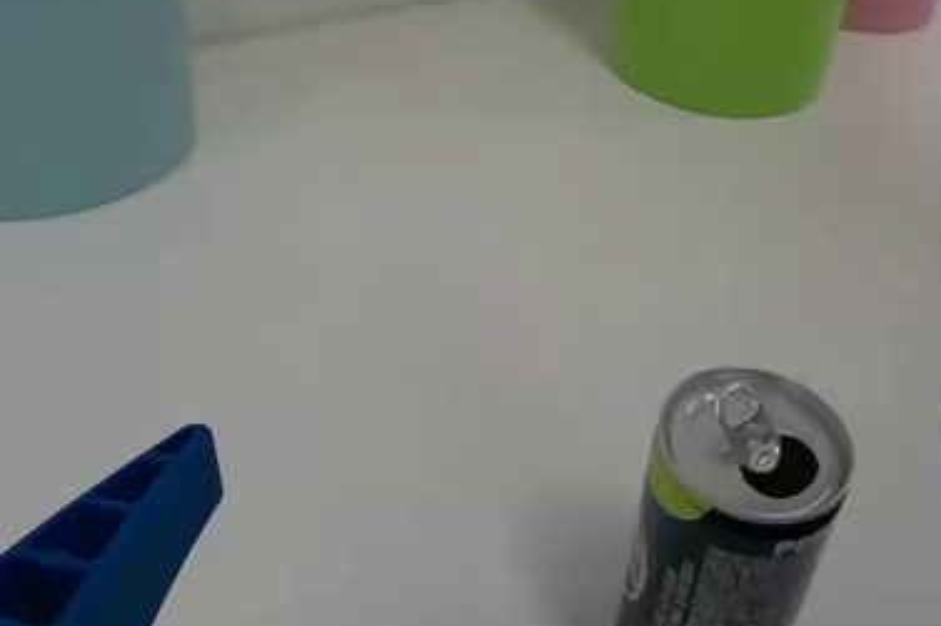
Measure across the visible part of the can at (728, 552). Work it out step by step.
Physical span ≈ 4.9 cm
Opposite edges: (637, 527), (812, 575)
Span in the image = sqrt((812 - 637)^2 + (575 - 527)^2) = 181 px
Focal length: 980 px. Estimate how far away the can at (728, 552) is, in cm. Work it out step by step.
Depth = focal length * physical span / span in the image = 980 * 4.9 / 181 = 26.5 cm
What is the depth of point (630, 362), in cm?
42.9
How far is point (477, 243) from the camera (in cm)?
49.0
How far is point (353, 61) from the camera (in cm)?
64.0
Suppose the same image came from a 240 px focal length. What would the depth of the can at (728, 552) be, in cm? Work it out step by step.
Depth = focal length * physical span / span in the image = 240 * 4.9 / 181 = 6.5 cm
